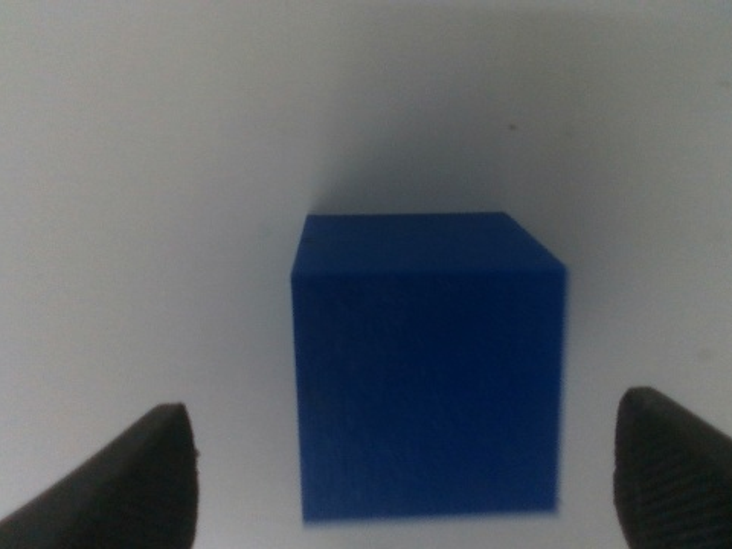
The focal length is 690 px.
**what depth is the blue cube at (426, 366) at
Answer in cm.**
I'd estimate 11.5 cm.

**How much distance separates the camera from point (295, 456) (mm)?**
Looks like 175 mm.

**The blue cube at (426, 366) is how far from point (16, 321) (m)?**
roughly 0.105 m

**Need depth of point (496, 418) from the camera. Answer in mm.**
Looks like 117 mm.

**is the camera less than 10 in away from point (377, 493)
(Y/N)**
Y

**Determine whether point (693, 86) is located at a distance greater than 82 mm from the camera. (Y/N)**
Y

